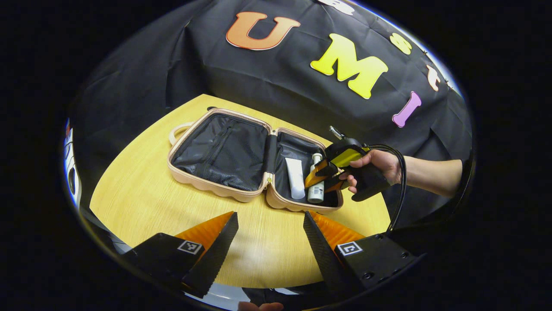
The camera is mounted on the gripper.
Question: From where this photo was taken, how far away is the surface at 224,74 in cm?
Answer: 50.2

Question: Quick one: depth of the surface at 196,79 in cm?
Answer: 51.3

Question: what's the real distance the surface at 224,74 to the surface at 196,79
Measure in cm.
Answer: 17.2

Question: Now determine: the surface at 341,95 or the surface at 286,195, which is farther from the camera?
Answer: surface at 341,95

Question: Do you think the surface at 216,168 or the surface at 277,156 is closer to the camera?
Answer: surface at 216,168

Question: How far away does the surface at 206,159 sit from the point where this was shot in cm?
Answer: 28.4

